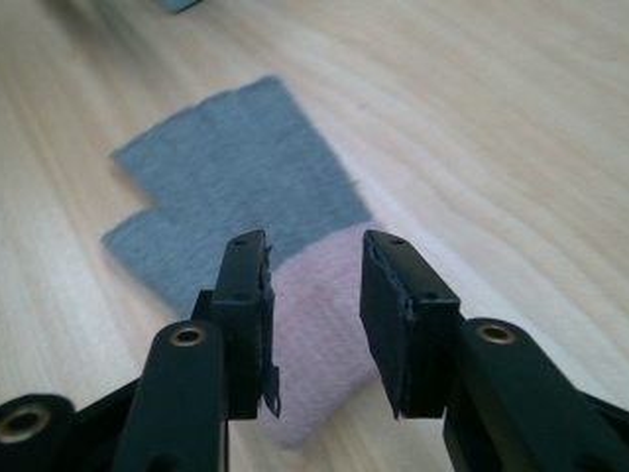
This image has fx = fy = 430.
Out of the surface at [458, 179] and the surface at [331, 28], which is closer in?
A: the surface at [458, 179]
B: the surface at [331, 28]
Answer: A
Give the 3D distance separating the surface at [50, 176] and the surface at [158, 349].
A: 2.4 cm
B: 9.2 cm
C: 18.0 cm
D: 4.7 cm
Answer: C
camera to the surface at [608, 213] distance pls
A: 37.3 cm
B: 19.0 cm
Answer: B
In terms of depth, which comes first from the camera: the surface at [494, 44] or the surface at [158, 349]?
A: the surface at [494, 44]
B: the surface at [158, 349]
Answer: B
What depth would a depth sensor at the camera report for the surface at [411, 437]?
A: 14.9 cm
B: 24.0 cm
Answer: A
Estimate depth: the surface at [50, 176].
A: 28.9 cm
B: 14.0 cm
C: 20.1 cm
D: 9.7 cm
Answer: C
